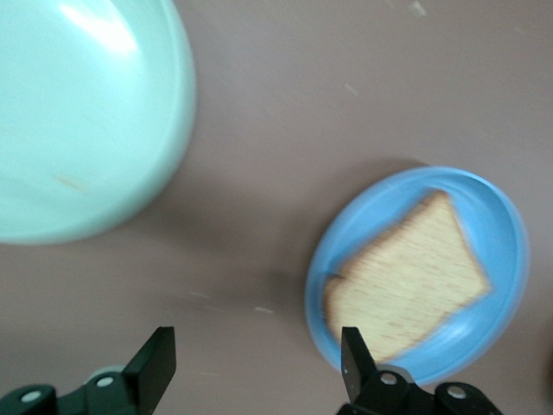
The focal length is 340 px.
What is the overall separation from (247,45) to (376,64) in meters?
0.094

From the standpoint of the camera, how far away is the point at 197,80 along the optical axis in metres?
0.216

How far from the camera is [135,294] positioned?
9.57 inches

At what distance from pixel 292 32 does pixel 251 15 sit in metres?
0.029

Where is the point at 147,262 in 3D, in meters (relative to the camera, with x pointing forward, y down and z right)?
(0.239, 0.037, -0.095)

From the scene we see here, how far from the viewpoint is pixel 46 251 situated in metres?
0.221

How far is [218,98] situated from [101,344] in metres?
0.198

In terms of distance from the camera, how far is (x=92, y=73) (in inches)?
7.74

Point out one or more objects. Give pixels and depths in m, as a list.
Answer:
- blue plate (509, 259): 0.288 m
- pale green plate (87, 113): 0.202 m
- bread slice (405, 277): 0.264 m

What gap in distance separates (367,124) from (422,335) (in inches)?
7.21

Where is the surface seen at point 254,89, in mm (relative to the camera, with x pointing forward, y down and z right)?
(226, -82, -17)

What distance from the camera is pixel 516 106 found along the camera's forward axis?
0.279 meters

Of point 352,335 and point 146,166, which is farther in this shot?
point 146,166

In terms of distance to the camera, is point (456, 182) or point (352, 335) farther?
point (456, 182)

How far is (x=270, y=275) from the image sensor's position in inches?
10.43

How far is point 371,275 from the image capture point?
0.841ft

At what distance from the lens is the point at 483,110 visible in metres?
0.272

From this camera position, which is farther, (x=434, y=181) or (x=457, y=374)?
(x=457, y=374)
